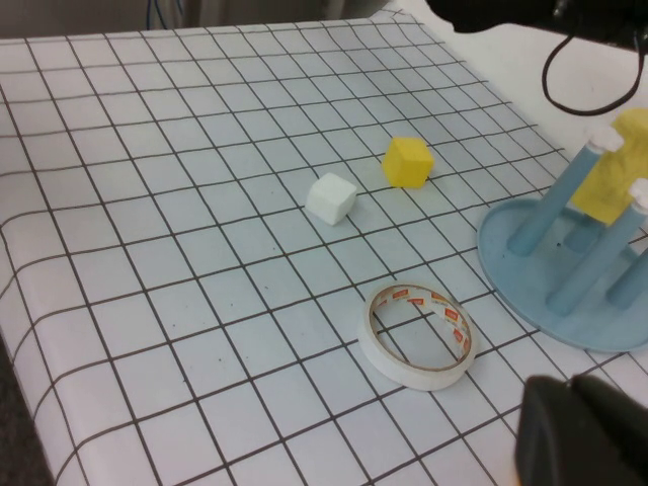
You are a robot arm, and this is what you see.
Give me the depth of the surface at (443, 94). I need it in cm. Number only.
=> 74.3
Would you say the surface at (599, 401) sits under 7 centimetres away from the camera? (yes/no)
=> No
Say whether the tape roll sits closer to the lens than the surface at (322, 462) does. (yes/no)
=> No
